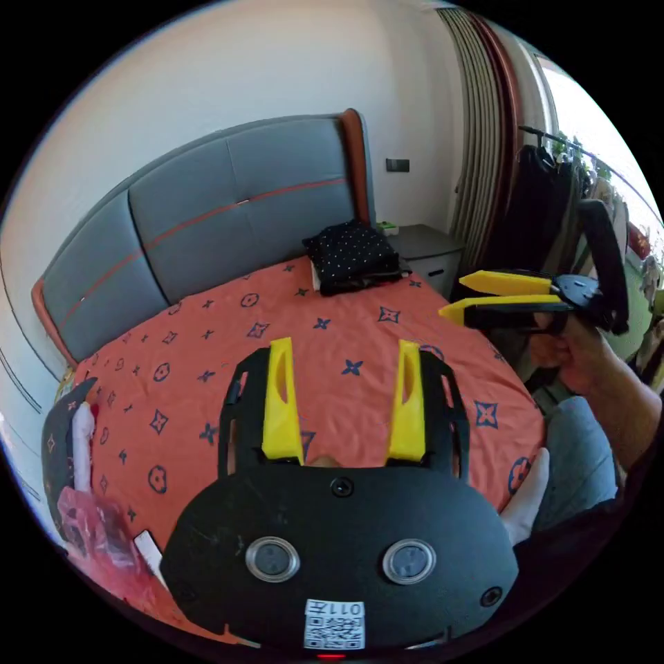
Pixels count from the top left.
[request] Need depth of the spot at pixel x=501, y=393 from the camera. Answer in inches.
[reply] 15.0
[request] Check whether the distance from the camera to the spot at pixel x=200, y=254 is below 50 inches. Write 1 for yes and 0 for no.
[reply] 1
[request] Depth estimate for the spot at pixel x=499, y=384, please. Answer in inches.
[reply] 15.6
[request] Which would the camera see as farther away: the spot at pixel x=395, y=229 or the spot at pixel x=176, y=347?
[reply] spot at pixel x=395, y=229
[request] Which has the larger depth value, the spot at pixel x=466, y=366 or the spot at pixel x=285, y=216?
[reply] spot at pixel x=285, y=216
